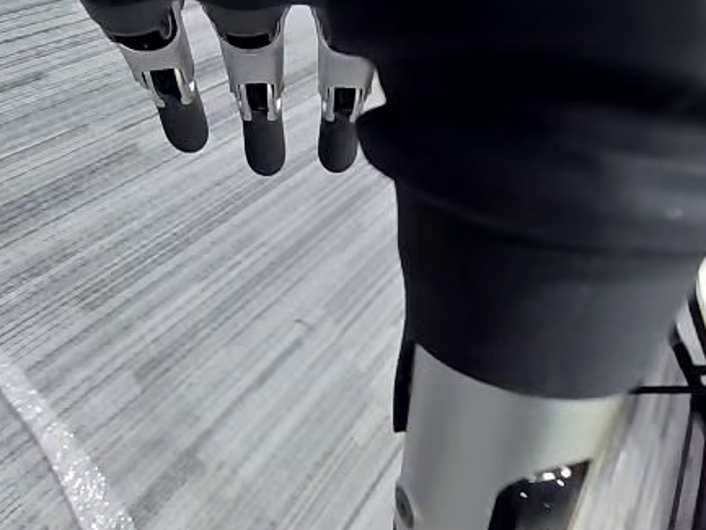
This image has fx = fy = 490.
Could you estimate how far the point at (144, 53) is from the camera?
4.9 inches
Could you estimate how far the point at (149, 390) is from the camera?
24.4 inches
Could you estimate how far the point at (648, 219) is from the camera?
1.9 inches
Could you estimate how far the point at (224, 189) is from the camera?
28.7 inches
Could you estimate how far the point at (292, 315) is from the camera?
30.2 inches
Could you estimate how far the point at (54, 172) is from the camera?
23.0 inches
